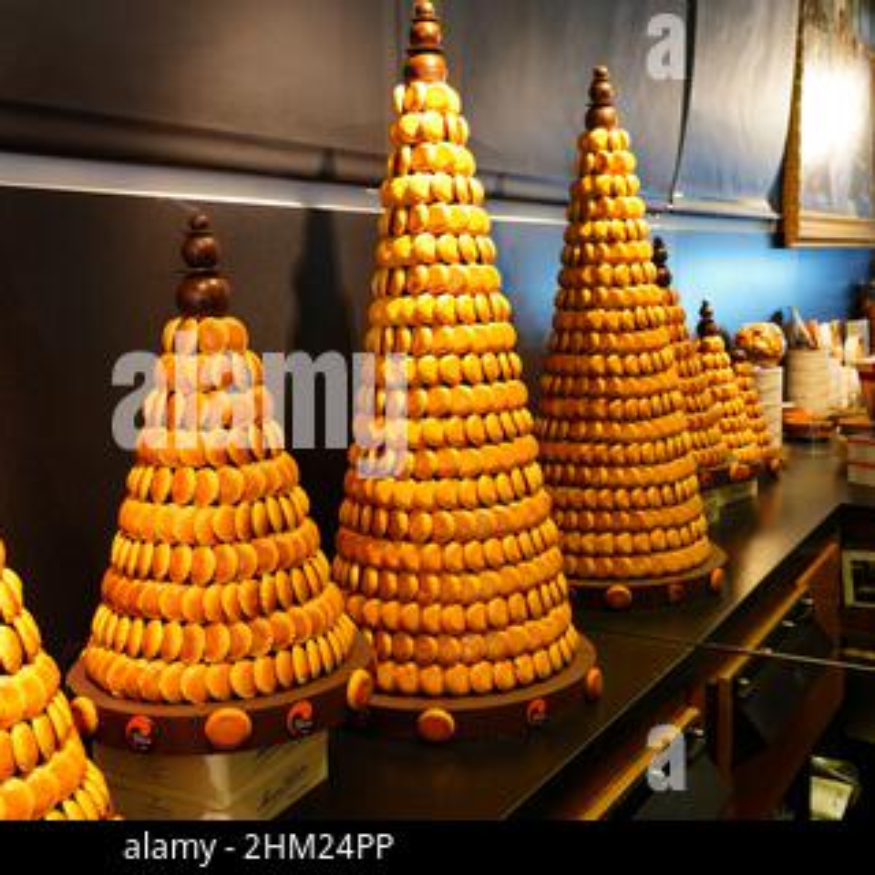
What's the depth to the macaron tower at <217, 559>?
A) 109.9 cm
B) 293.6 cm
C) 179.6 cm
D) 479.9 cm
C) 179.6 cm
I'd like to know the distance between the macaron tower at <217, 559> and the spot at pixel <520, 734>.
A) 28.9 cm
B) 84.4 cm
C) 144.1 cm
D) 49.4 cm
D) 49.4 cm
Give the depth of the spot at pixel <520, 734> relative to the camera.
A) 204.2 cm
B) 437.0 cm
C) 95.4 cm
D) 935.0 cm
A) 204.2 cm
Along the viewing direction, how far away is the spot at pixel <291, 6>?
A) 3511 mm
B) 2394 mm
B) 2394 mm
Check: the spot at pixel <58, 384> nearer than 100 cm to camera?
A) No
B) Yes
A) No
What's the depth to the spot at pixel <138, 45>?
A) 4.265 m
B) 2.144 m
B) 2.144 m
